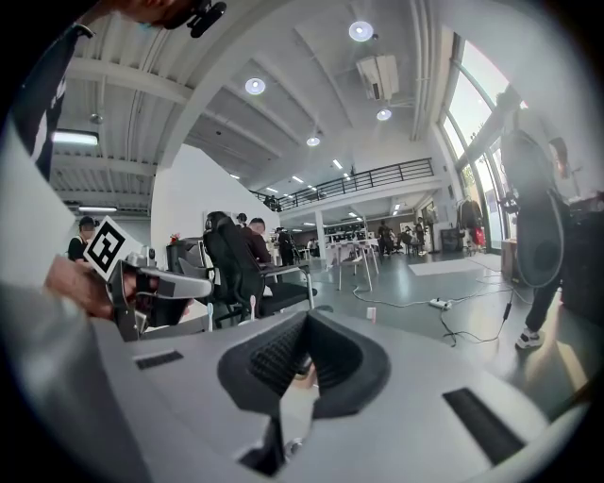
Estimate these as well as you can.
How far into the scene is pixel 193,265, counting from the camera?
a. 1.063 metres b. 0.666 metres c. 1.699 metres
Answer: c
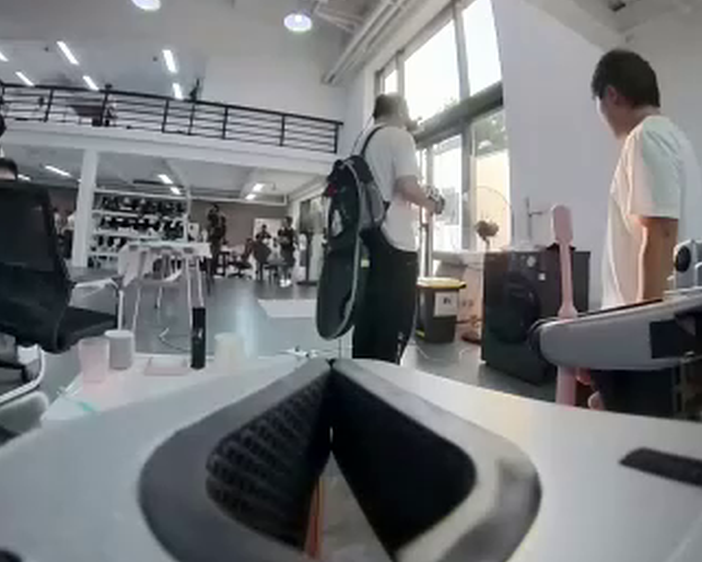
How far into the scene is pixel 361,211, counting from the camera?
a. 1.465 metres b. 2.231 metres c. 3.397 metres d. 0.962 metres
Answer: a
